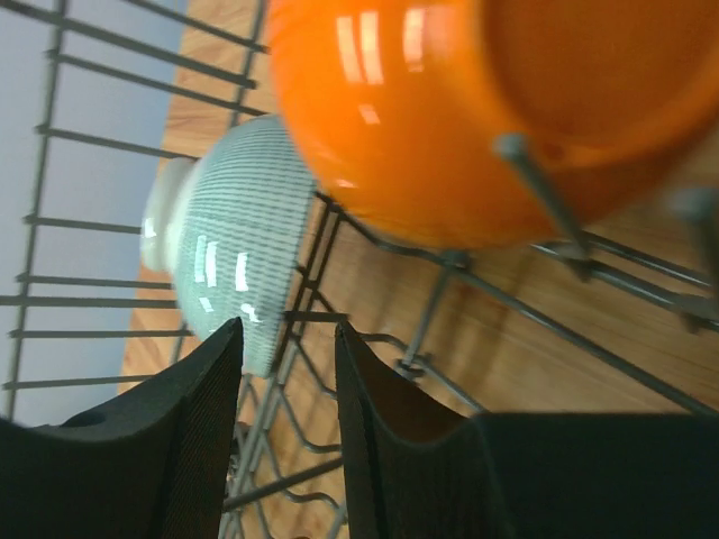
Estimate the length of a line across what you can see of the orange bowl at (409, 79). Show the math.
Physical size ≈ 8.9 cm
Edge pixels: (287, 124), (711, 124)
Size in the image = 711 − 287 = 424 px
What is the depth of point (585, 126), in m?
0.09
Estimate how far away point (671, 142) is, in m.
0.09
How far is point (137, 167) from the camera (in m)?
0.63
